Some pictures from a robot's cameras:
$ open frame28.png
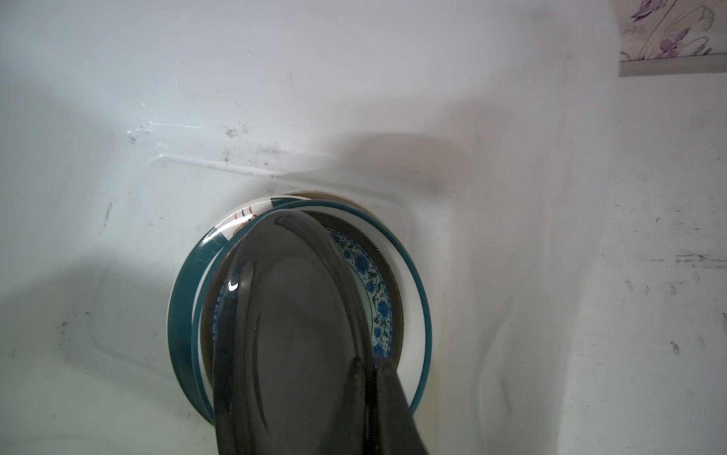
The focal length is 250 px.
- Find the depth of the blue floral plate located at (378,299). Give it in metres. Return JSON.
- {"result_m": 0.187}
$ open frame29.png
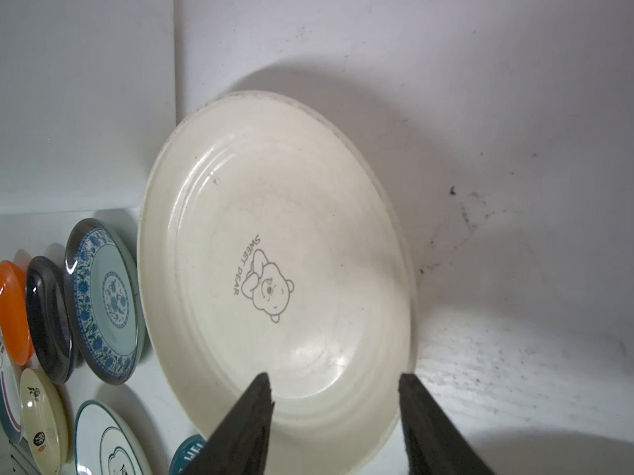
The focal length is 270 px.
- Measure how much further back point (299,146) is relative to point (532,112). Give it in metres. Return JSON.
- {"result_m": 0.054}
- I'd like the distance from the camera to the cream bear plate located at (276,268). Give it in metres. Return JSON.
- {"result_m": 0.170}
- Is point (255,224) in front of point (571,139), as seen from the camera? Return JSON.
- {"result": false}
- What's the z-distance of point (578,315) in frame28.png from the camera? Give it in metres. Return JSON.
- {"result_m": 0.203}
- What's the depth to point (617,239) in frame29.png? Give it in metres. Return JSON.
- {"result_m": 0.089}
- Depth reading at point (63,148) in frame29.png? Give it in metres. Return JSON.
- {"result_m": 0.147}
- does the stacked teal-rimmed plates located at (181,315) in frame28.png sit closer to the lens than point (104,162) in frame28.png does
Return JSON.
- {"result": true}
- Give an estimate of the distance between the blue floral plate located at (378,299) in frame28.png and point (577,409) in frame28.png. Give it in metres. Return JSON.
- {"result_m": 0.169}
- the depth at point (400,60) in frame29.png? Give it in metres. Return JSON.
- {"result_m": 0.120}
